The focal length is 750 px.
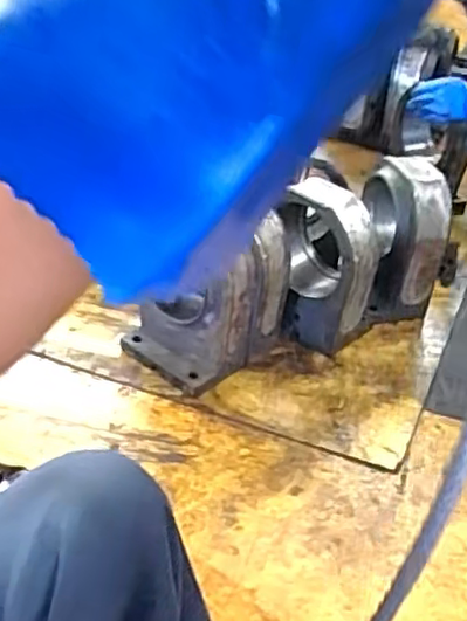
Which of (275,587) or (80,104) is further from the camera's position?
(275,587)

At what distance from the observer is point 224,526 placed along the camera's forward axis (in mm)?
1166

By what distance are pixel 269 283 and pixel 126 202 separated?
1180 mm

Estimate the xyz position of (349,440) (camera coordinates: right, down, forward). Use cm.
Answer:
(21.2, 23.8, 133.7)

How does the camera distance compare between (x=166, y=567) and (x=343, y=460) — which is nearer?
(x=166, y=567)

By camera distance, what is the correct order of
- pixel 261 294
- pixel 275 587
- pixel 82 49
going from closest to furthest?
pixel 82 49, pixel 275 587, pixel 261 294

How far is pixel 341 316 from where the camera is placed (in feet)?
4.872

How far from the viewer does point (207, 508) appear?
1196 mm

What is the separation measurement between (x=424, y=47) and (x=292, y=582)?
70.77 inches

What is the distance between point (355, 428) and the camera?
4.470ft

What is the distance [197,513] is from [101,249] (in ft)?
3.337

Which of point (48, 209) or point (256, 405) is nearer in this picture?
point (48, 209)

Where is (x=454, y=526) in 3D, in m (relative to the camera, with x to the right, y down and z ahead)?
(0.359, 0.352, 1.153)

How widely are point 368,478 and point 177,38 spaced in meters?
1.140

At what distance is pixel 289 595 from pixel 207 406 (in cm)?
43.2

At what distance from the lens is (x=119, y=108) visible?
0.209 metres

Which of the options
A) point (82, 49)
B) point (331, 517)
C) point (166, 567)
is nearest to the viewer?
point (82, 49)

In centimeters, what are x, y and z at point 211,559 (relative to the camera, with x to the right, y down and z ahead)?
(-3.5, 37.9, 111.1)

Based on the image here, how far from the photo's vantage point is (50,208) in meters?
0.230

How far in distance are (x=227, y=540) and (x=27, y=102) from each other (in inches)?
40.03

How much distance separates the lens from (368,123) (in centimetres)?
244.5

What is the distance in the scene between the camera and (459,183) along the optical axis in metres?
2.184

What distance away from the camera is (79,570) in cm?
53.0
